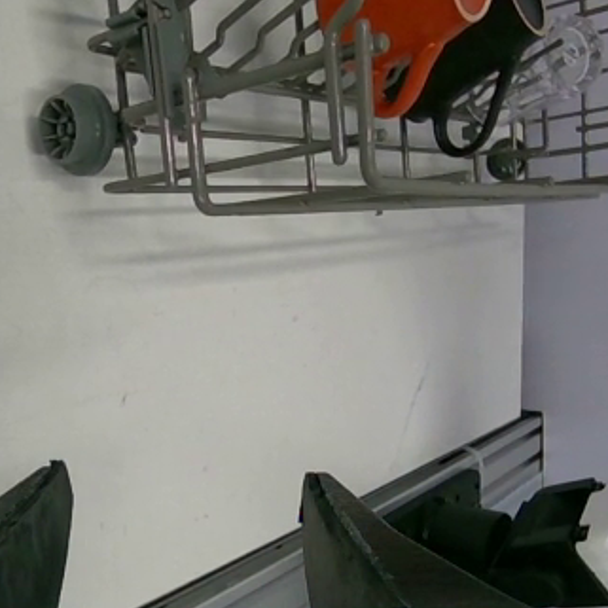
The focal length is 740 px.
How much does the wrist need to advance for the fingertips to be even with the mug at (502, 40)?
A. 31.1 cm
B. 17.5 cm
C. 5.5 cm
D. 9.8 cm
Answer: A
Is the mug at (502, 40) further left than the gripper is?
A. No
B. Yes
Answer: A
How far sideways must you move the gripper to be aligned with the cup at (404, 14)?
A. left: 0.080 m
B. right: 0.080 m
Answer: B
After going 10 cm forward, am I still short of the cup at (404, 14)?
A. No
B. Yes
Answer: B
